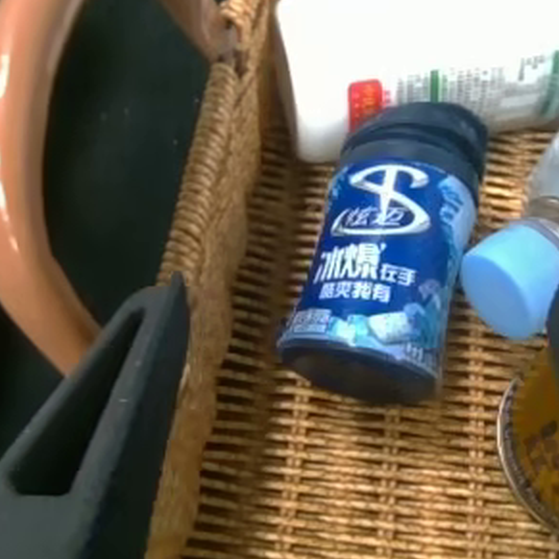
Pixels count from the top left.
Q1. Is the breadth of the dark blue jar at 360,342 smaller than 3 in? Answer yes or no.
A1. yes

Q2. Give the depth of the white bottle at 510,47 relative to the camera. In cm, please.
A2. 20.5 cm

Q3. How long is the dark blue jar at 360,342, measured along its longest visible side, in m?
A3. 0.094 m

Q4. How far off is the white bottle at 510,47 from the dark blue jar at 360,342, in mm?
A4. 116 mm

